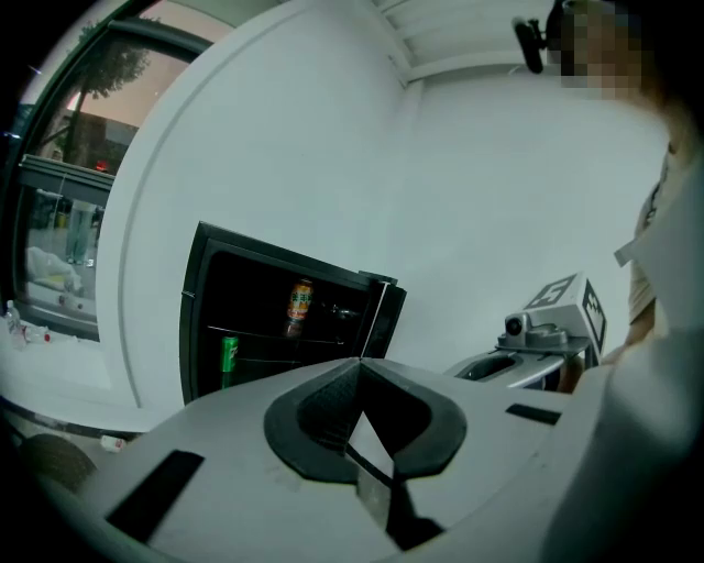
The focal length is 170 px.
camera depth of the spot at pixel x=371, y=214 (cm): 80.2
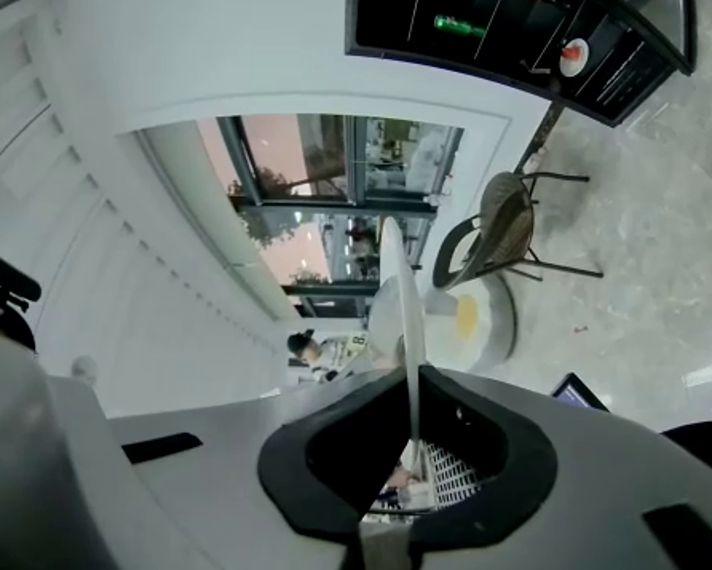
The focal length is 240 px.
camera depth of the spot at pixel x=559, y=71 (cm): 45.4
